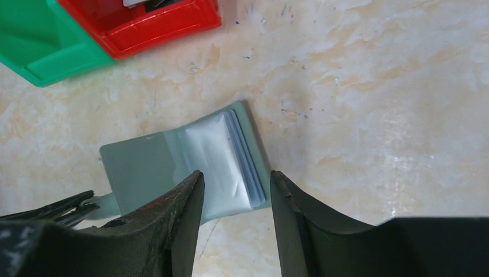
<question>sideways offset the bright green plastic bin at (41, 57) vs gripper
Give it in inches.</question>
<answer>left by 8.4</answer>
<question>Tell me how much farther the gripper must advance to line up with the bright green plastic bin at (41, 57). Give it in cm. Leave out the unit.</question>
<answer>15.8</answer>
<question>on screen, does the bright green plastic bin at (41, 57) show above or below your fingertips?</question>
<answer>above</answer>
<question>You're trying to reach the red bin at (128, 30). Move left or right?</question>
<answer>left</answer>
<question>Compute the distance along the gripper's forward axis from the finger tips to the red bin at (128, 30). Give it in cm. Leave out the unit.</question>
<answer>13.9</answer>
